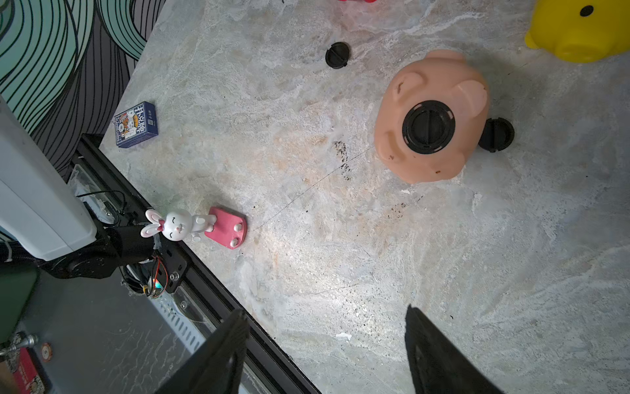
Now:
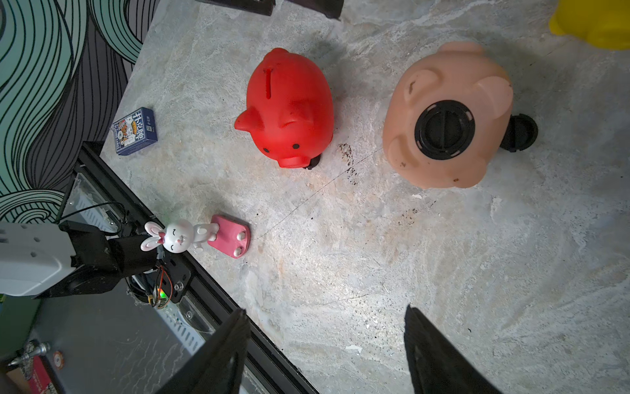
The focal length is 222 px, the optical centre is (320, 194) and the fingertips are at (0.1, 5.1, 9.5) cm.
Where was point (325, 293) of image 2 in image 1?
[317, 283]
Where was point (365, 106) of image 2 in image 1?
[359, 107]
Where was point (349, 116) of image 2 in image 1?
[344, 116]
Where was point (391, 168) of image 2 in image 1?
[382, 164]
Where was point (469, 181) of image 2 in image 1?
[449, 173]
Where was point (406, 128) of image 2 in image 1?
[394, 125]
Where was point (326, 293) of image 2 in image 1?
[318, 282]
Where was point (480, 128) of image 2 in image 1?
[459, 126]
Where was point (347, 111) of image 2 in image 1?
[342, 111]
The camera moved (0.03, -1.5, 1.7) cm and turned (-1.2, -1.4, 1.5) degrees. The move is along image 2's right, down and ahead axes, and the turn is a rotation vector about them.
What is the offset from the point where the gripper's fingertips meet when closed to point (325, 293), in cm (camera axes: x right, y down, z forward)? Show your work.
Same point in image 1: (317, 283)
Lens distortion: small
With the camera's turn undone = (317, 283) rotated by (1.2, 1.4, -1.5) degrees = (325, 278)
Shift in y = 278 - 293 = -15 px
Pixels from centre = 278 - 194 = 84 px
Depth = (focal length · move down - pixels from centre · move ahead) / shift = (222 · (-1.5) - 84 · 1.7) / (-15) = (-333 - 142.8) / (-15) = -475.8 / (-15) = 31.7 cm
Right of the camera ≈ 0.7 cm
Down from the camera ≈ 13.2 cm
From the fingertips = (right, down, depth) - fingertips = (0.7, 13.2, 31.7) - (0.1, 5.1, 9.5) = (0.6, 8.1, 22.2) cm
Is that point where the fingertips would close? no
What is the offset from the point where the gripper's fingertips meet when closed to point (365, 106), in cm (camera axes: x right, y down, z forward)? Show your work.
Same point in image 1: (359, 107)
Lens distortion: small
With the camera's turn undone = (359, 107) rotated by (1.2, 1.4, -1.5) degrees = (363, 100)
Shift in y = 100 - 106 = -6 px, too small to triangulate
Depth ≈ 29.6 cm
Right of the camera ≈ 6.0 cm
Down from the camera ≈ -10.9 cm
From the fingertips = (right, down, depth) - fingertips = (6.0, -10.9, 29.6) - (0.1, 5.1, 9.5) = (5.9, -16.0, 20.1) cm
Is that point where the fingertips would close? no
